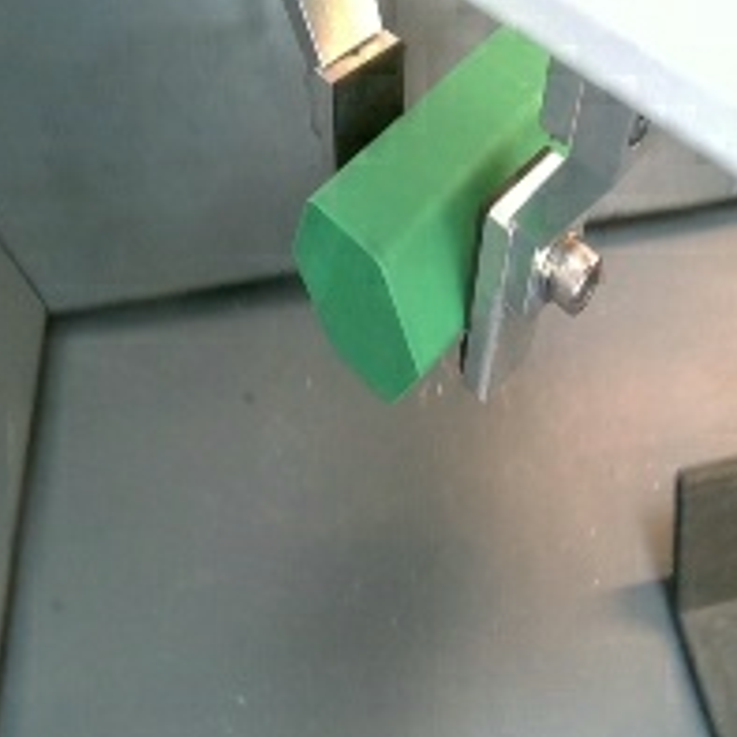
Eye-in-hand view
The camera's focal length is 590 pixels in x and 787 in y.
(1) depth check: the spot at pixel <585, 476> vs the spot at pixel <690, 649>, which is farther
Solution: the spot at pixel <585, 476>
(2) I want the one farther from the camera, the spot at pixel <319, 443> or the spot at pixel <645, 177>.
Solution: the spot at pixel <645, 177>
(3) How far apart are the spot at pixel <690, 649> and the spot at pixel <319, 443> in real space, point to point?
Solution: ~15 cm
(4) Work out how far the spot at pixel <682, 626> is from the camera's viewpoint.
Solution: ~21 cm
